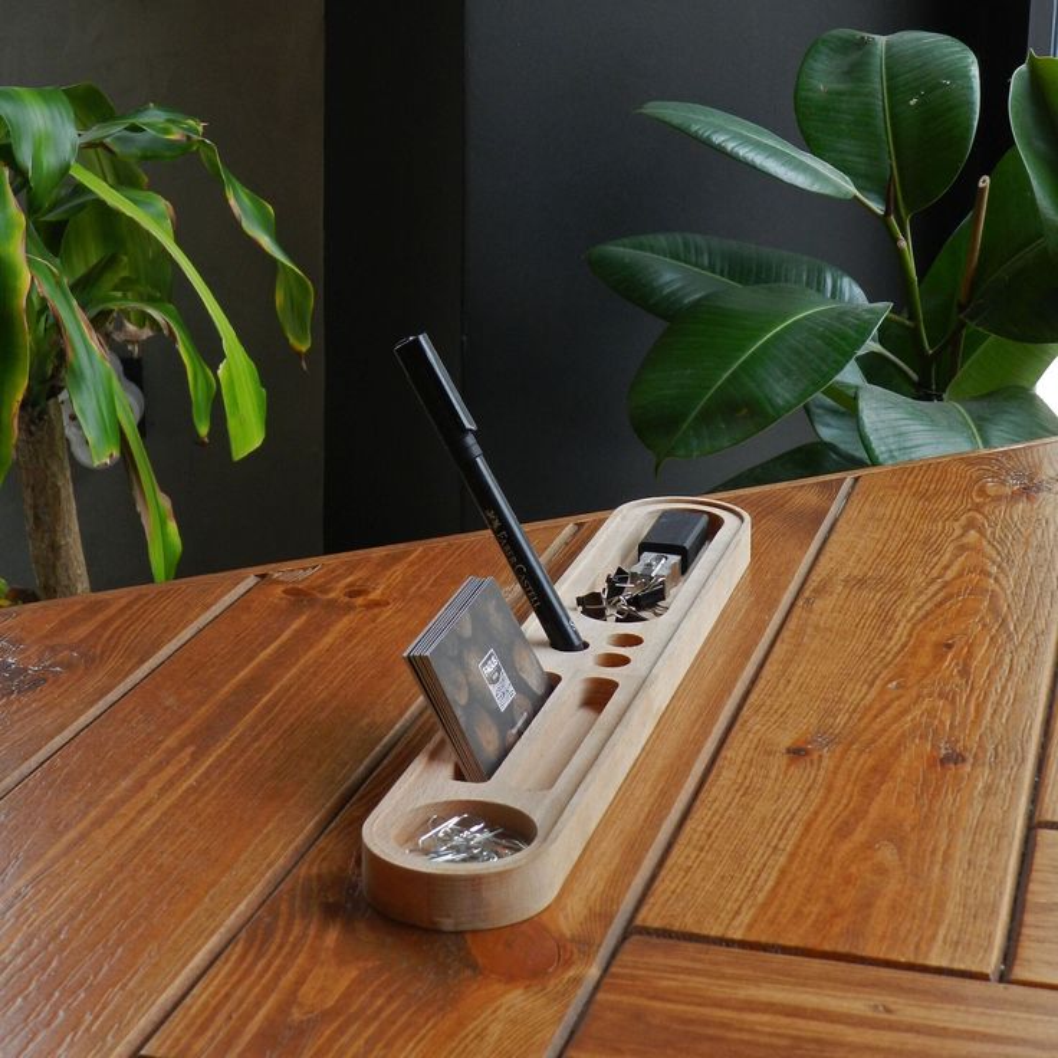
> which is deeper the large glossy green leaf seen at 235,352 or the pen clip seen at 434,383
the large glossy green leaf
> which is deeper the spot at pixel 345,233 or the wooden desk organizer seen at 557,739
the spot at pixel 345,233
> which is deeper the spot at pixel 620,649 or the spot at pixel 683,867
the spot at pixel 620,649
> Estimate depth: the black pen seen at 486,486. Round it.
approx. 91 centimetres
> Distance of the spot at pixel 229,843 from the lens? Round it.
approx. 81 centimetres
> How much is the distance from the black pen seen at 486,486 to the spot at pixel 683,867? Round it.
approx. 19 centimetres
